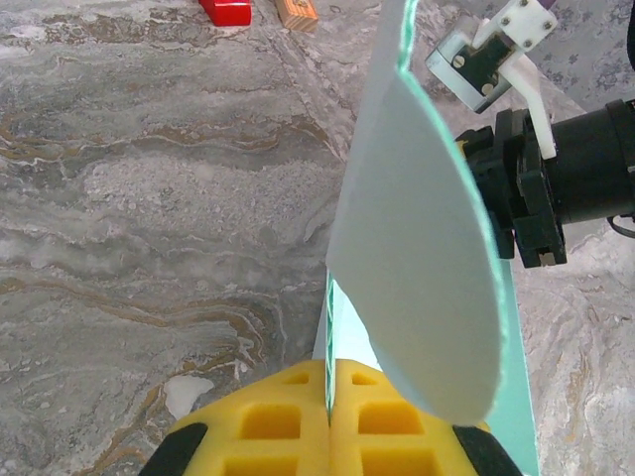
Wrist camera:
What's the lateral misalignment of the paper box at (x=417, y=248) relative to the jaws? 11 mm to the right
